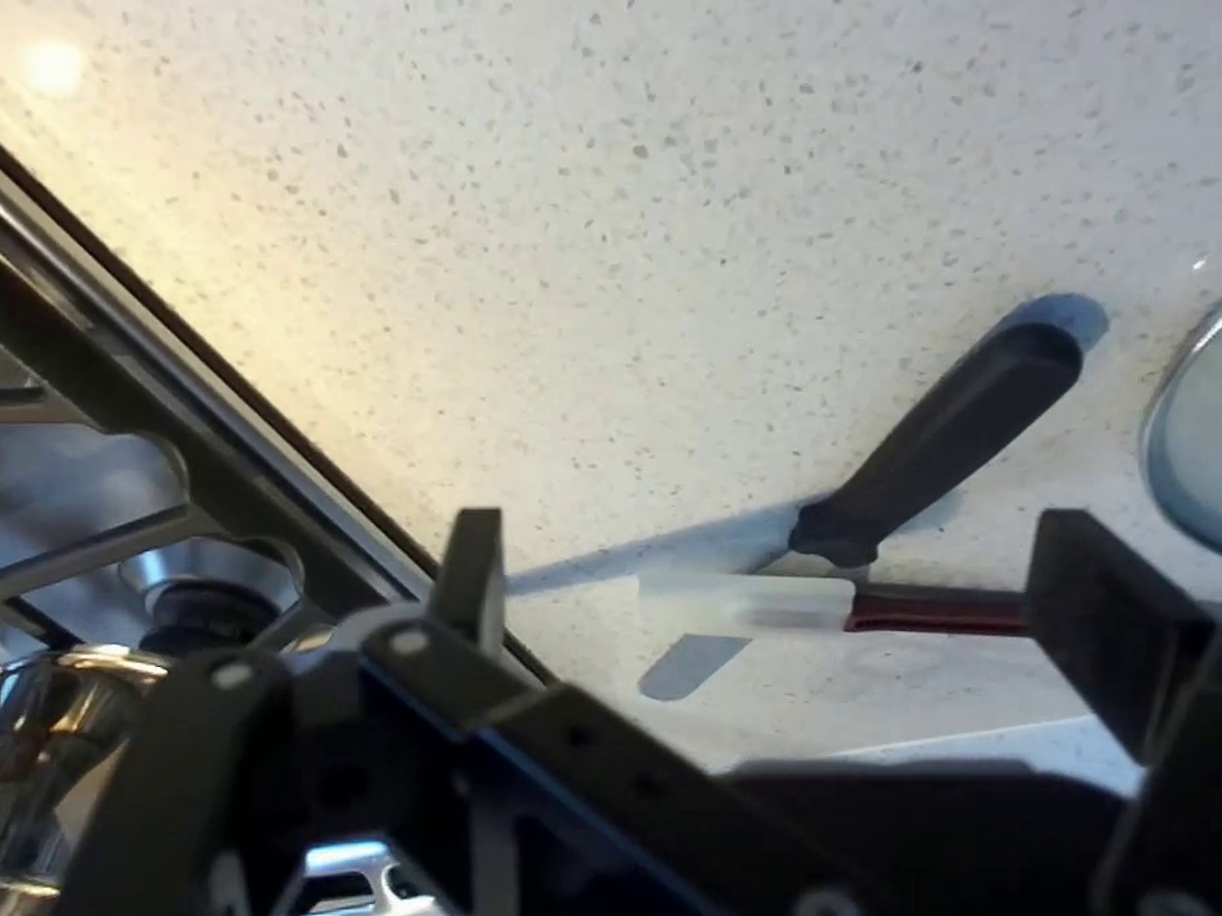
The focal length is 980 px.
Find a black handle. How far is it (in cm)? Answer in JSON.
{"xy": [1012, 378], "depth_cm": 29.6}
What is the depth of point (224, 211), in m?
0.31
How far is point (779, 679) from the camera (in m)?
0.47
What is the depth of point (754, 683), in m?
0.47
